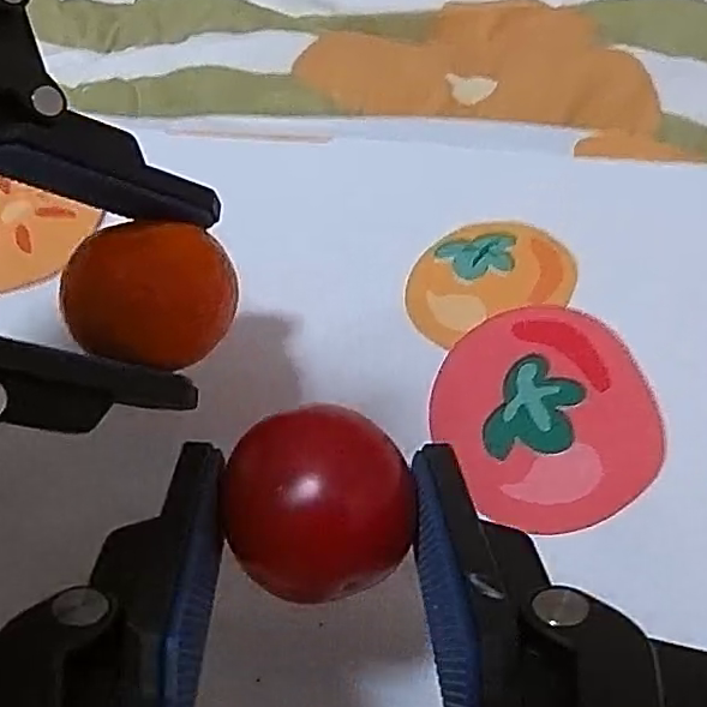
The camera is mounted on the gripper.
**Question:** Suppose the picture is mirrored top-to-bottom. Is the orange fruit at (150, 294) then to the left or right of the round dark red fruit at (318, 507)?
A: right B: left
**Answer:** B

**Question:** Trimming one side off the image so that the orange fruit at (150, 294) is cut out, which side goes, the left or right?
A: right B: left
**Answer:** B

